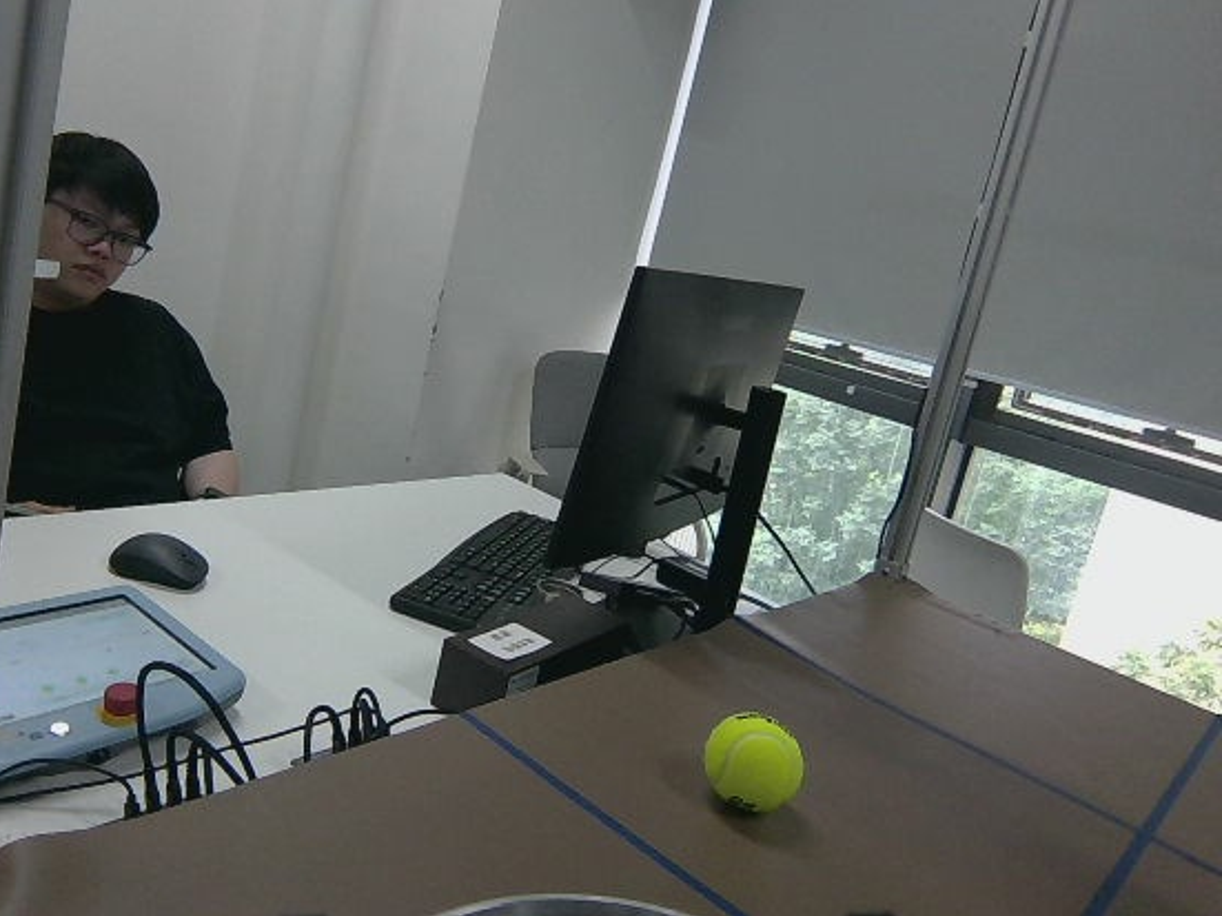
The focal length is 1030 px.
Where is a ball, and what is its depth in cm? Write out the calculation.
Location: (750, 750)
Endpoints: (720, 796), (786, 730)
Span in the image = √((786 − 720)² + (796 − 730)²) = 93 px
Physical span ≈ 6.6 cm
Depth = focal length × physical span ÷ span in the image = 1030 × 6.6 ÷ 93 = 73.1 cm
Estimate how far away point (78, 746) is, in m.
0.766
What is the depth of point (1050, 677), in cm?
112.0
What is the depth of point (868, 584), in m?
1.305
